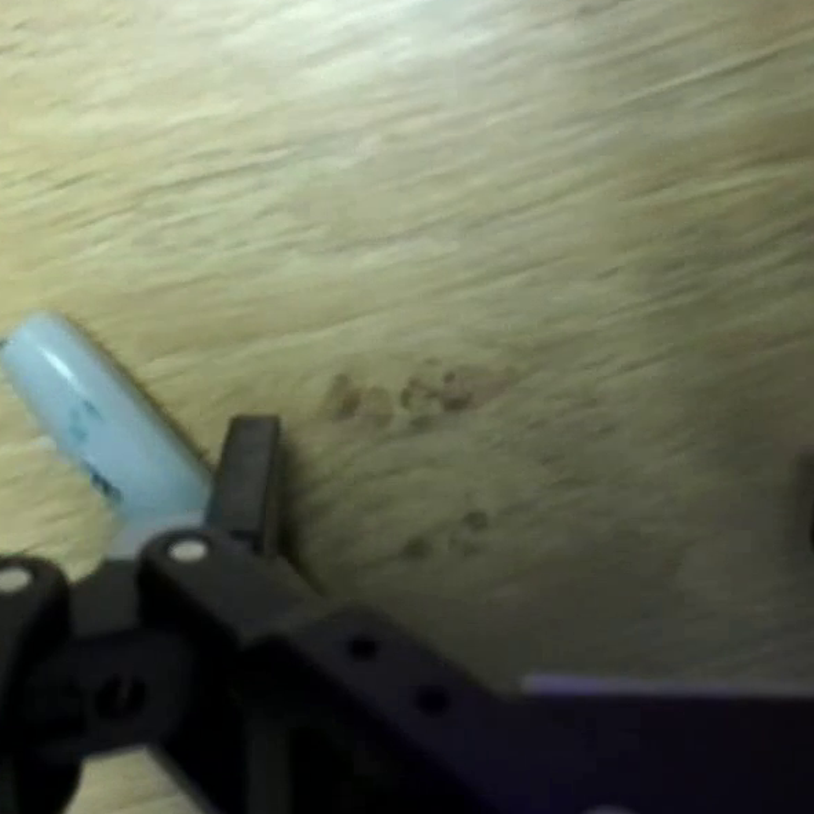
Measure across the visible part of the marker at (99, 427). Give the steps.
Physical span ≈ 1.7 cm
Edge pixels: (61, 450), (150, 398)
Span in pixels = √((150 - 61)² + (450 - 398)²) = 103 px
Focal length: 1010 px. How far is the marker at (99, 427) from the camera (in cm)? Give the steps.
Distance from the camera = focal length × physical span / span in pixels = 1010 × 1.7 / 103 = 16.7 cm
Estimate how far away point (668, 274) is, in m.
0.170
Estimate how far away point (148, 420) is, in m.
0.170
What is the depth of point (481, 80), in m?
0.162
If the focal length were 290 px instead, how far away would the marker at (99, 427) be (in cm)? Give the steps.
Distance from the camera = focal length × physical span / span in pixels = 290 × 1.7 / 103 = 4.8 cm
